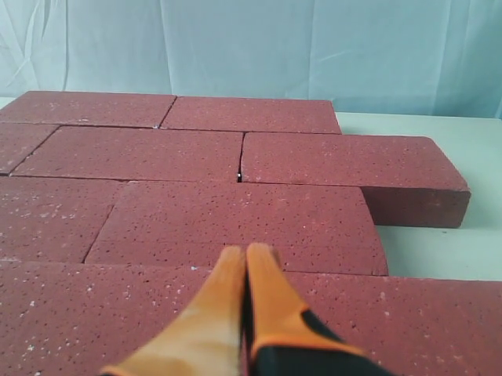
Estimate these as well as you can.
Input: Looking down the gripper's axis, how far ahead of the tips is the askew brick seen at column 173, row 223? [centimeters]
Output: 20.3
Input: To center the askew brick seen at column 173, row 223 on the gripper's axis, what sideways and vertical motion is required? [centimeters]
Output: left 6.4 / down 9.0
